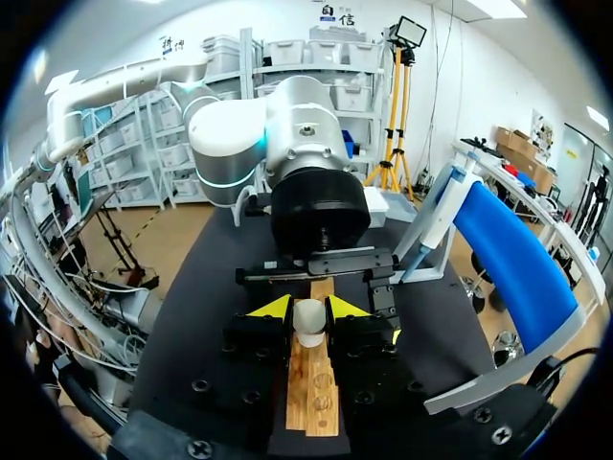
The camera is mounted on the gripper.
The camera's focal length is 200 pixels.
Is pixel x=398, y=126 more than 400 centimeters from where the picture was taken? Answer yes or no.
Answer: no
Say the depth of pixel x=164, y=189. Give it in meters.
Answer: about 2.117 meters
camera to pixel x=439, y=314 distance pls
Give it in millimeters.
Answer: about 320 millimeters
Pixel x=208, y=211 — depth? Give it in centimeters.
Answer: about 201.5 centimeters
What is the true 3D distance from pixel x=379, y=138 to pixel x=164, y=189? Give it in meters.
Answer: about 2.601 meters
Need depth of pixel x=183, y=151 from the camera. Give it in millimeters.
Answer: about 1770 millimeters
